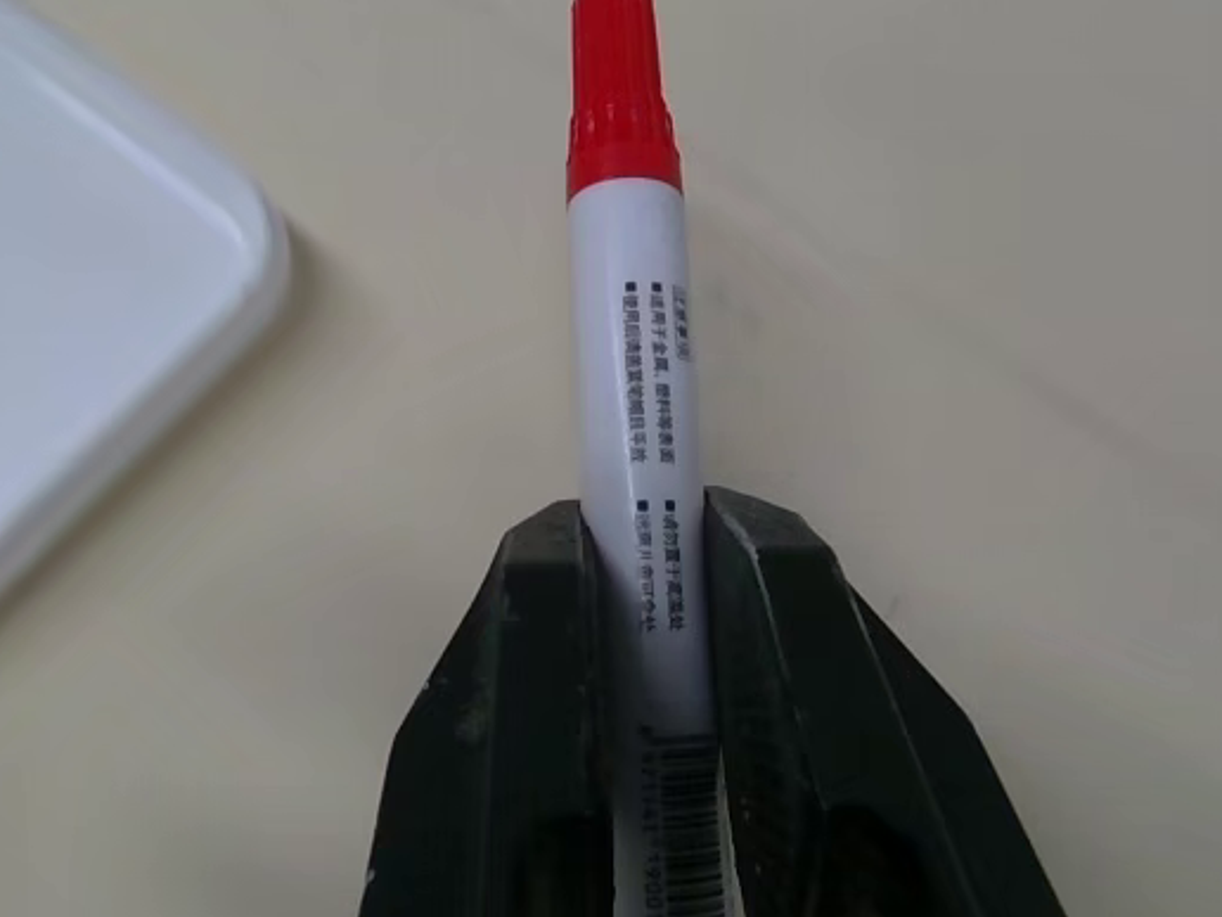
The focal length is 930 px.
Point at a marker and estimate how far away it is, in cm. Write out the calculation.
Position in the image: (638, 389)
Endpoints: (582, 482), (700, 474)
Size in the image = sqrt((700 - 582)^2 + (482 - 474)^2) = 118 px
Physical size: about 1.1 cm
Distance from the camera = focal length * physical size / size in the image = 930 * 1.1 / 118 = 8.7 cm
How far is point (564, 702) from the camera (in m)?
0.065
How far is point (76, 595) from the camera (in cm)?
13.8
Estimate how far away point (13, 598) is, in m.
0.137
